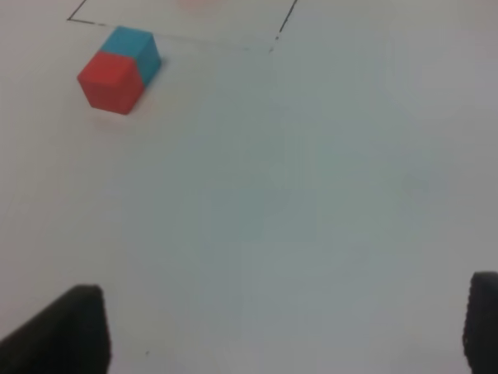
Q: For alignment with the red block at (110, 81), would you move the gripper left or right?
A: left
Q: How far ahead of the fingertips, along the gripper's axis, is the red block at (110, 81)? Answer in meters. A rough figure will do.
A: 0.38m
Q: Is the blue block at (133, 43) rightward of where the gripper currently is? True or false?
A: false
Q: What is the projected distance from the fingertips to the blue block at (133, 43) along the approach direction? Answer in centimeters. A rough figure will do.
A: 43cm
